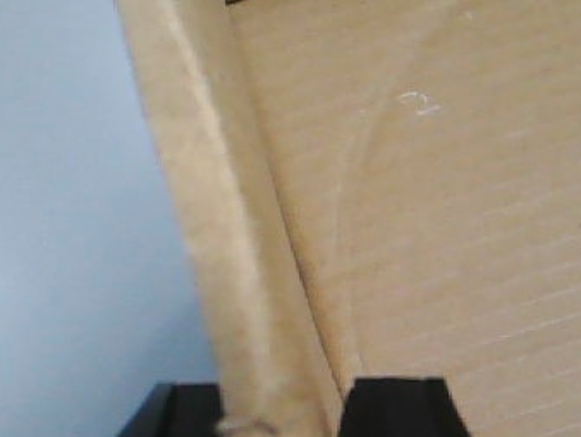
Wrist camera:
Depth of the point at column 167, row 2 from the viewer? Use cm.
Somewhere near 10 cm.
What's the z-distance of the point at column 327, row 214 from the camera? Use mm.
283 mm, roughly.
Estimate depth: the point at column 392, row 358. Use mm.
Looks like 269 mm.
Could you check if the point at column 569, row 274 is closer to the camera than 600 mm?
yep
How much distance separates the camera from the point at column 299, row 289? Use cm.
Looks like 24 cm.
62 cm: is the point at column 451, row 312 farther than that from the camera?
nope
